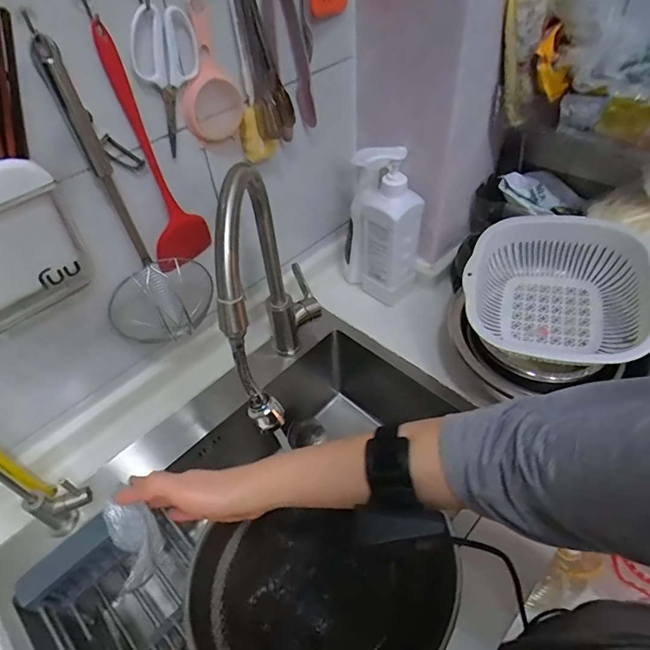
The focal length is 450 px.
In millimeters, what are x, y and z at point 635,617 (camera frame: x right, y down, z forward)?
(296, 279, 431)

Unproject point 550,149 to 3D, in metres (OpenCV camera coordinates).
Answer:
(0.359, -0.280, 0.720)

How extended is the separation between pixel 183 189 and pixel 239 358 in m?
0.275

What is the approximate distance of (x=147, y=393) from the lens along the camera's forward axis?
2.436ft

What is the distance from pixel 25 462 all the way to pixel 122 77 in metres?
0.528

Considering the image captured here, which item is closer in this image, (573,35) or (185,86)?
(185,86)

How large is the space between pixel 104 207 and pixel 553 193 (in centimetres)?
71.2

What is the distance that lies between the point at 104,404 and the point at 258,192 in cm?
41.9

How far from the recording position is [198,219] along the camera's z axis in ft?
2.069

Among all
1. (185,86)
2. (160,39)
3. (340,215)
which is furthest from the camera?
(340,215)

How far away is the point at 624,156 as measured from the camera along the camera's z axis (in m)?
0.627

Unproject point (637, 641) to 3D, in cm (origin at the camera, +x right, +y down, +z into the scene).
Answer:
(27.4, 27.8, 39.7)

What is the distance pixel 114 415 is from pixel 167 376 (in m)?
0.098

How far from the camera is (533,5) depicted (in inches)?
21.62

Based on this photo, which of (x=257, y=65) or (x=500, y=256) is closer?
(x=257, y=65)

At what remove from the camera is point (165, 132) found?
21.97 inches

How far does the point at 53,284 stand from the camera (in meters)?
0.472

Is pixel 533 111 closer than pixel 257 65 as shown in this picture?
No

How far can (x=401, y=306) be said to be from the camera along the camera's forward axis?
0.869m

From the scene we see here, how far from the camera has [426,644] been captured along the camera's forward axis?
1.788 feet

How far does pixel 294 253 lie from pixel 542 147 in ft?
1.489

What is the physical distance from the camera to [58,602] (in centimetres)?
61.2

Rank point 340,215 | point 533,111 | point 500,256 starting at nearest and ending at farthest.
point 533,111 < point 500,256 < point 340,215
